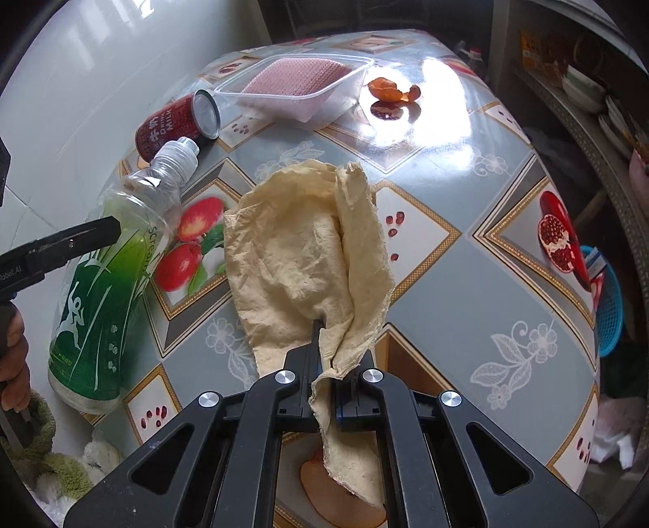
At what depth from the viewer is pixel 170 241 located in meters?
0.16

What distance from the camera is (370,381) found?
0.08m

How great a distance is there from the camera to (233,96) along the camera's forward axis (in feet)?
0.60

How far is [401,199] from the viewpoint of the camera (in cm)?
14.9

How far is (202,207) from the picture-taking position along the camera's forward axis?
17.9cm

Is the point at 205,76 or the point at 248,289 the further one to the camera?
the point at 205,76

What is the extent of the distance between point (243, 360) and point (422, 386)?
9.4 cm

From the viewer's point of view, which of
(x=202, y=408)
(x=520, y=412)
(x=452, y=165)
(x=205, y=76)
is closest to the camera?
(x=202, y=408)

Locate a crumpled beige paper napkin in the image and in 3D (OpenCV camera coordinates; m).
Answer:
[300, 252], at (-0.015, -0.007, 0.122)

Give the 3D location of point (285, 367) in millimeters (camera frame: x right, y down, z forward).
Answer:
(-18, 39, 89)

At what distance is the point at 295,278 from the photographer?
12.0 centimetres

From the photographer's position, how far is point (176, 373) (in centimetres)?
12.6

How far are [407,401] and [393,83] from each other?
9.92 inches

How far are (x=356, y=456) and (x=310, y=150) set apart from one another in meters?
0.20

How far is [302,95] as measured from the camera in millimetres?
167

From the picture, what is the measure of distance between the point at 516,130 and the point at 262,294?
0.25 meters

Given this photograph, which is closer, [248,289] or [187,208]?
[248,289]

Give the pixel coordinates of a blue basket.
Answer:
(609,309)

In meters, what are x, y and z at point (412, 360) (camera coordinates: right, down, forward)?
(0.039, 0.045, 0.110)
